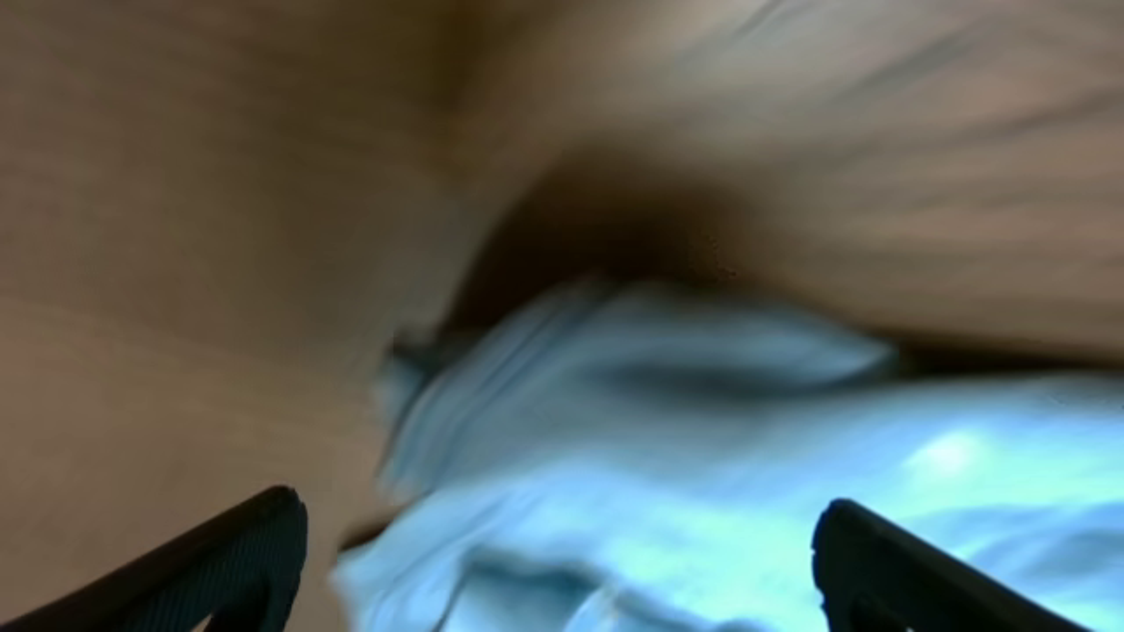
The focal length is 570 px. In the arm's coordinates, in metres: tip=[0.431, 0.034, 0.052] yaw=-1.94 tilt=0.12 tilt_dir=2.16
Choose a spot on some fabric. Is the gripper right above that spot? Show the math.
Fabric: at (634, 441)
Going straight down, the gripper lands at: (577, 332)
Gap right in the picture ≈ 0.017 m
Gap up in the picture ≈ -0.036 m
Picture right, in the arm's axes = (cos(yaw), sin(yaw)) = (cos(-1.94), sin(-1.94)) = (-0.361, -0.933)
Picture up, in the arm's axes = (-sin(yaw), cos(yaw)) = (0.933, -0.361)
Move = gap right × picture right + gap up × picture up = 0.017 × (-0.361, -0.933) + (-0.036) × (0.933, -0.361) = (-0.040, -0.003) m
New position = tip + move = (0.431, 0.034) + (-0.040, -0.003) = (0.391, 0.031) m
Distance to move = √((-0.040)² + (-0.003)²) = 0.040 m
Lined up (within 0.02 m)? 0.040 ≥ 0.02, so no
